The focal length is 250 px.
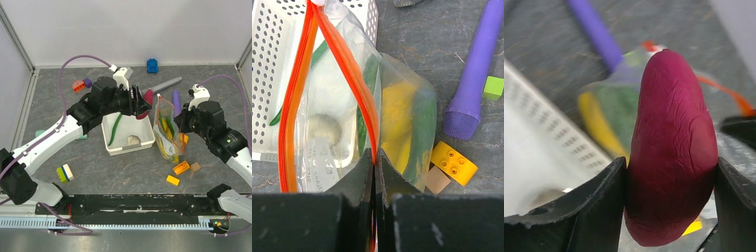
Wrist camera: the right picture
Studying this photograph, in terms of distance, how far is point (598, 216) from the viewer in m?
0.090

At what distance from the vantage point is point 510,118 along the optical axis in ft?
1.197

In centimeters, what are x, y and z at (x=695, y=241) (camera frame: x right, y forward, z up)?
(12.3, 44.5, -21.9)

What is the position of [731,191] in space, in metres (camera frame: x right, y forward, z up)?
(0.041, 0.094, -0.027)

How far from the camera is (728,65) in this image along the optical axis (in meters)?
0.591

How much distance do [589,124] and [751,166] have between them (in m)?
0.405

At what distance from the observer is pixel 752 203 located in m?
0.072

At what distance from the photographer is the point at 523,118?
0.368 meters

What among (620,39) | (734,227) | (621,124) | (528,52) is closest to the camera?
(734,227)

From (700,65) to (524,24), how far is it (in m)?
0.349

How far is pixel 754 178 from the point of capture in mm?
543

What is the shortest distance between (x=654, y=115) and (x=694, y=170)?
3.4 cm

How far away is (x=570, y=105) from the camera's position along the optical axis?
40.5 cm

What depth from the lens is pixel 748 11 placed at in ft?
1.931

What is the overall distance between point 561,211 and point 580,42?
0.401m

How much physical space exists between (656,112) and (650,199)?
0.044 metres

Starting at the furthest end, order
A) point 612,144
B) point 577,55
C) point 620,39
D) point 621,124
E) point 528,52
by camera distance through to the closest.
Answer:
point 620,39 → point 577,55 → point 528,52 → point 612,144 → point 621,124

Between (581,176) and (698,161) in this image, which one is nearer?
(698,161)

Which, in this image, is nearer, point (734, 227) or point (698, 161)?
point (734, 227)

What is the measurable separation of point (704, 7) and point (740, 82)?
0.686ft

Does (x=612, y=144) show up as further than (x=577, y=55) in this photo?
No

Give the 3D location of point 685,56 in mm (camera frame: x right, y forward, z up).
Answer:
(121, 532, 154)

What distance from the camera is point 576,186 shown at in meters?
0.379
